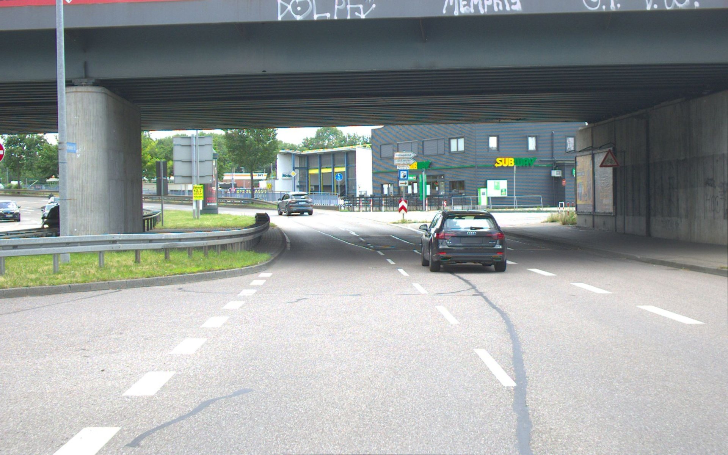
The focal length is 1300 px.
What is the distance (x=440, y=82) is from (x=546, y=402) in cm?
3041

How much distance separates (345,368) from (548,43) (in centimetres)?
2511

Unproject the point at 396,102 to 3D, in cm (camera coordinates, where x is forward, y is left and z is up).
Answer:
(4772, -128, 439)

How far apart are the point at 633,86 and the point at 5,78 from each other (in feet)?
65.1

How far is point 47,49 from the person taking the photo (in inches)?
1485

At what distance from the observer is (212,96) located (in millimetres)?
44051

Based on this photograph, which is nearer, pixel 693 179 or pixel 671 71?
pixel 671 71

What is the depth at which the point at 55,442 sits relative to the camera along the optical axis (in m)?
8.53

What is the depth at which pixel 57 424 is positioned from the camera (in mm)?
9211

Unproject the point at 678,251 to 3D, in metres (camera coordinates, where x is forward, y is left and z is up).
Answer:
(38.39, -9.38, -0.86)

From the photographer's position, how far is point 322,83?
3975 centimetres

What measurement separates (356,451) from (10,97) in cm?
3687

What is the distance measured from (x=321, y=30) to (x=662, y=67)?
964 centimetres

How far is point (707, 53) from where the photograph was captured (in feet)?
117

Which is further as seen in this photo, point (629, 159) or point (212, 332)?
point (629, 159)

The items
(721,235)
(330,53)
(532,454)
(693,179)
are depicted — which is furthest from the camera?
(693,179)

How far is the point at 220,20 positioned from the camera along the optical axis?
114ft

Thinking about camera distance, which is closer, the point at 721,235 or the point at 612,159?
the point at 721,235

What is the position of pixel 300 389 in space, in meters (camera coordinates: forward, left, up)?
(11.08, 0.53, -1.41)

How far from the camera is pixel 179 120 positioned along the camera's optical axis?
181 feet

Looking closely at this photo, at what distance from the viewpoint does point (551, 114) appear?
55.3 m

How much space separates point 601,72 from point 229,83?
36.1ft

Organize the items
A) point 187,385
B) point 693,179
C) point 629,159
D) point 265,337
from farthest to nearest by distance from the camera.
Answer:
point 629,159 → point 693,179 → point 265,337 → point 187,385
